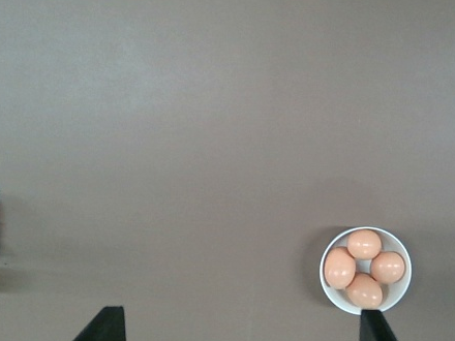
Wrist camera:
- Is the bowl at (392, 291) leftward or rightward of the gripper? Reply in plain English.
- Should be right.
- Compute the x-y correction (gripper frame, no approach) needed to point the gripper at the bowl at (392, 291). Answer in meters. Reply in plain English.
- Move 0.173 m right and 0.141 m down.
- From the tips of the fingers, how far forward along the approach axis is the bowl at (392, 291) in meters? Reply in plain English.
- Around 0.349 m forward.
